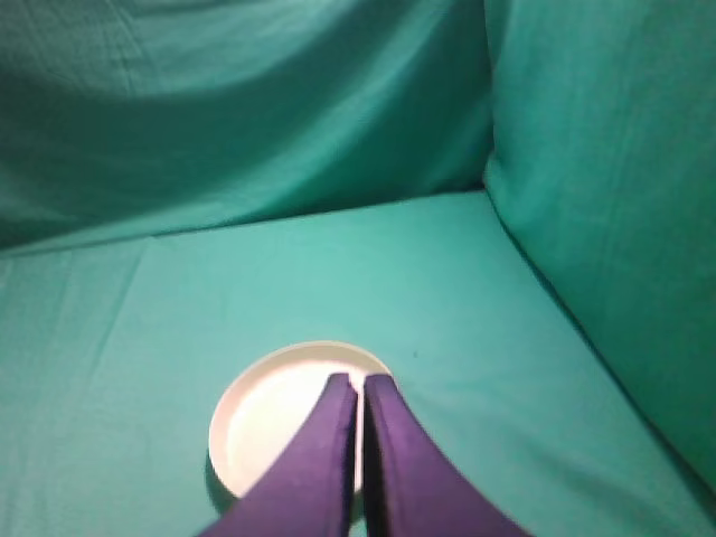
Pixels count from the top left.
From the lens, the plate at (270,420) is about 20.4 inches away.
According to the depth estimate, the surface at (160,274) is 28.1 inches from the camera.
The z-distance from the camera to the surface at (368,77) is 27.4 inches.
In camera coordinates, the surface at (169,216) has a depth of 31.1 inches.
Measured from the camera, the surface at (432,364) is 22.0 inches away.
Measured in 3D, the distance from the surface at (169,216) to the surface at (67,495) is 15.9 inches.
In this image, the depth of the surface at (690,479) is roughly 17.0 inches.
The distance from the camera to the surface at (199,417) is 21.3 inches.
